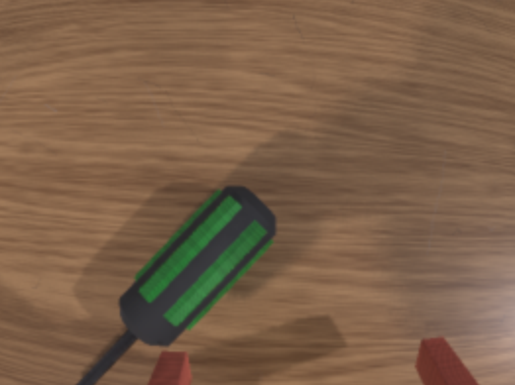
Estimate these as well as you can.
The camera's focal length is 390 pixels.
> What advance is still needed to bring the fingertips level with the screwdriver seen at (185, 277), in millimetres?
Roughly 11 mm.
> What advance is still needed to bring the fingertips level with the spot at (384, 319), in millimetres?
Roughly 21 mm.
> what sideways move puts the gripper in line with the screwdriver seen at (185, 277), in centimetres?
Around 2.9 cm left.
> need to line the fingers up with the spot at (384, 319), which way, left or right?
For the spot at (384, 319), it's right.
